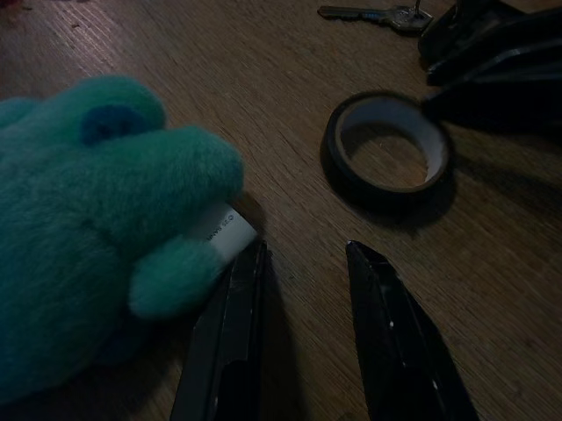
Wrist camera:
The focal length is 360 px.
Q: Tell me the width of the black tape roll in the real world.
A: Roughly 46 millimeters.
Q: Which is nearer to us in this shot, the teal plush toy or the black tape roll?
A: The teal plush toy is in front.
